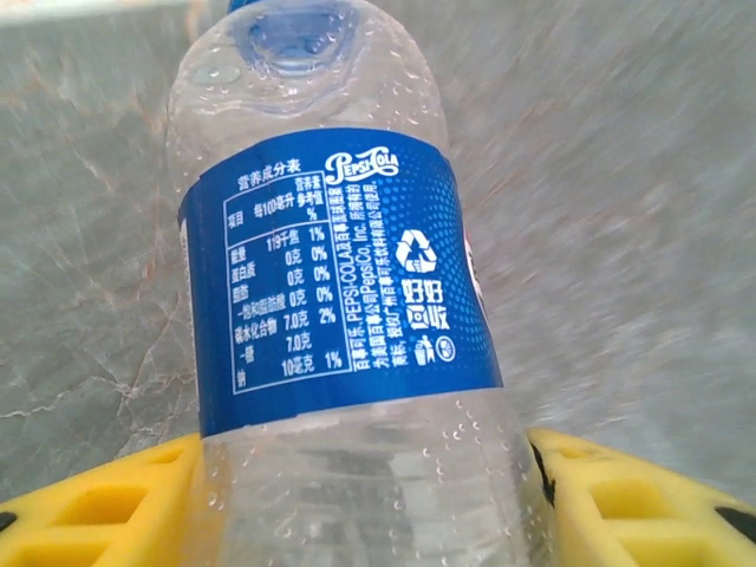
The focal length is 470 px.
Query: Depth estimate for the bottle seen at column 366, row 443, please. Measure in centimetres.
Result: 5.7cm.
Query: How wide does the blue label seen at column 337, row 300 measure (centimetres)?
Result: 4.5cm.
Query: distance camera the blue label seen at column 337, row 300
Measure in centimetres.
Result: 6.3cm.
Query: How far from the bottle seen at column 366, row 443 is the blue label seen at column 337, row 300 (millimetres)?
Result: 19mm.
